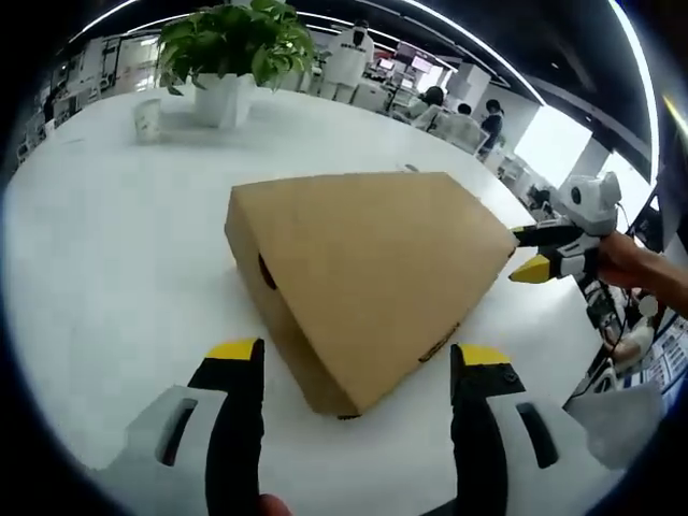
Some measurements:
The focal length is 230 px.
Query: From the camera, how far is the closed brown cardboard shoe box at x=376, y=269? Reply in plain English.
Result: I'd say 12.7 centimetres.
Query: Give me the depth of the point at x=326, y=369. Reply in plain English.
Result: Maybe 8.5 centimetres.
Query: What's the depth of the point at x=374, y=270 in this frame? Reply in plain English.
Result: It's roughly 12.6 centimetres from the lens.
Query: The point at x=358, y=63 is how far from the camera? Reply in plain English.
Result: Estimated at 196.1 centimetres.
